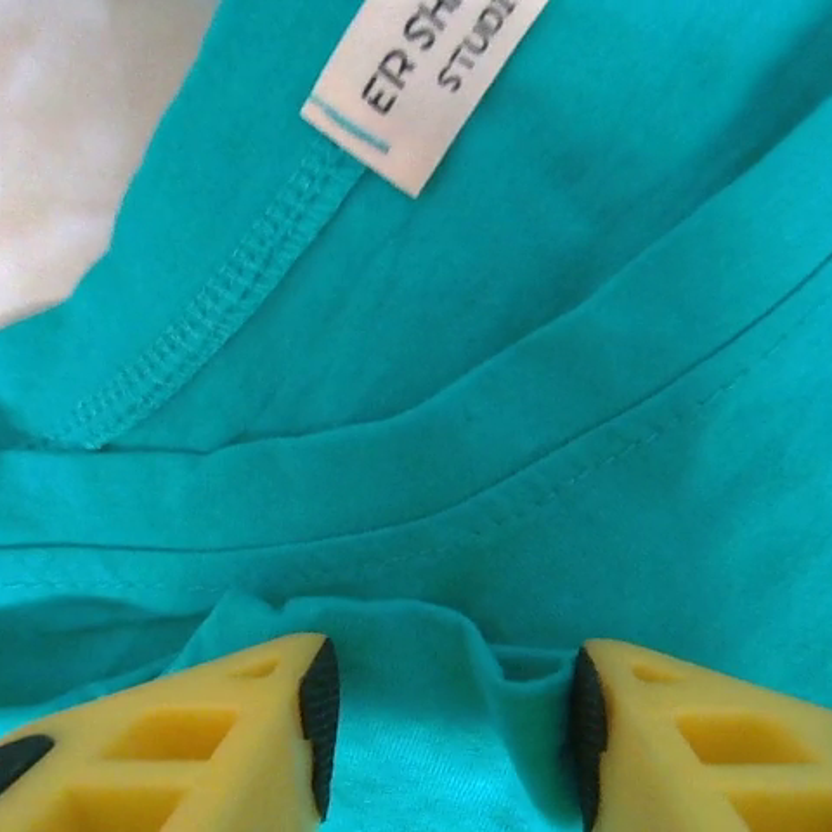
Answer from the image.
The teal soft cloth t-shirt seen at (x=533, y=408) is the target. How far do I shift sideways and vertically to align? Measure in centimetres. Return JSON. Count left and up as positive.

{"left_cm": -1.0, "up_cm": 3.4}

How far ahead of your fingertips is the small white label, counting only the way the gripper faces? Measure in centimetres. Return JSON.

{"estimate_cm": 3.0}

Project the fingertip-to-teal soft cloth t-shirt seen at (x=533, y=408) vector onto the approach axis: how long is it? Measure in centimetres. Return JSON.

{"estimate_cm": 1.2}

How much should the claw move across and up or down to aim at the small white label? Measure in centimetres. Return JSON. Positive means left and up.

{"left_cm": 0.6, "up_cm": 7.4}

